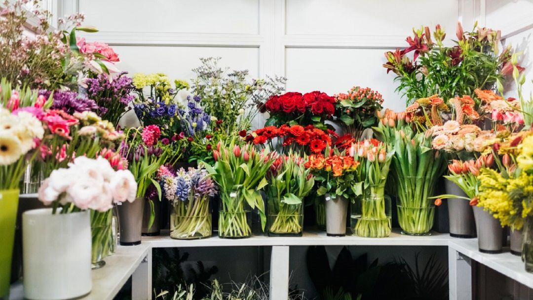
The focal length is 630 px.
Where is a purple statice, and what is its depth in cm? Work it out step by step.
Pixel: (71, 102)
Endpoints: (39, 93), (99, 107)
Apparent span = sqrt((99 - 39)^2 + (107 - 93)^2) = 62 px
True span: about 20.7 cm
Depth = focal length * true span / apparent span = 630 * 20.7 / 62 = 210.3 cm
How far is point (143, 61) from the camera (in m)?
3.26
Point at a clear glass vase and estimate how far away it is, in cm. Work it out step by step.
Pixel: (102, 237)
Endpoints: (99, 268), (104, 212)
Apparent span = sqrt((104 - 99)^2 + (268 - 212)^2) = 56 px
True span: about 19.7 cm
Depth = focal length * true span / apparent span = 630 * 19.7 / 56 = 221.6 cm
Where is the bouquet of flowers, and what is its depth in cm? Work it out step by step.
Pixel: (449, 64)
Endpoints: (387, 71), (510, 56)
Apparent span = sqrt((510 - 387)^2 + (71 - 56)^2) = 124 px
True span: about 59.2 cm
Depth = focal length * true span / apparent span = 630 * 59.2 / 124 = 300.8 cm
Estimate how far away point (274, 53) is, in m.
3.28
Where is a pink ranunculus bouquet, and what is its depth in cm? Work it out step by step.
Pixel: (87, 186)
Endpoints: (39, 191), (135, 182)
Apparent span = sqrt((135 - 39)^2 + (191 - 182)^2) = 96 px
True span: about 28.1 cm
Depth = focal length * true span / apparent span = 630 * 28.1 / 96 = 184.4 cm
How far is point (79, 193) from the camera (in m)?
1.81
